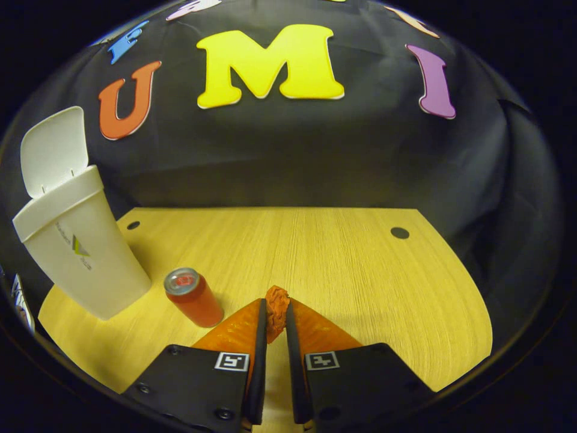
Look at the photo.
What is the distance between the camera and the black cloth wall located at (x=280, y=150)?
0.475 m
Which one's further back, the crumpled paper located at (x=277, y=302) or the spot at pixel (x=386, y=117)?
the spot at pixel (x=386, y=117)
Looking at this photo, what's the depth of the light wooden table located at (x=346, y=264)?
0.375 m
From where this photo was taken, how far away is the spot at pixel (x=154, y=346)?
0.181 m
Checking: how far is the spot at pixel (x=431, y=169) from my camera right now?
0.472 m
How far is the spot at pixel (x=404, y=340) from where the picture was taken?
0.203 m
